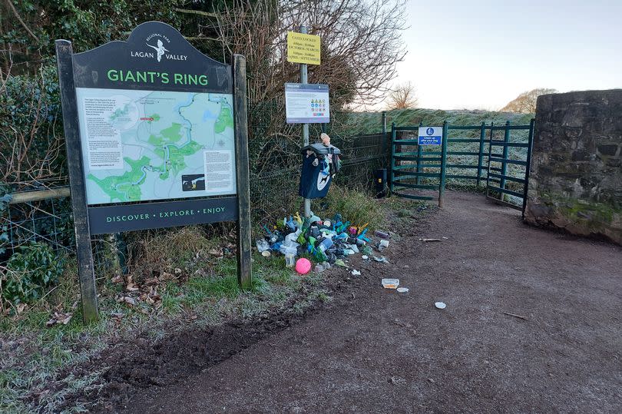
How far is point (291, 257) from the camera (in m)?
4.859
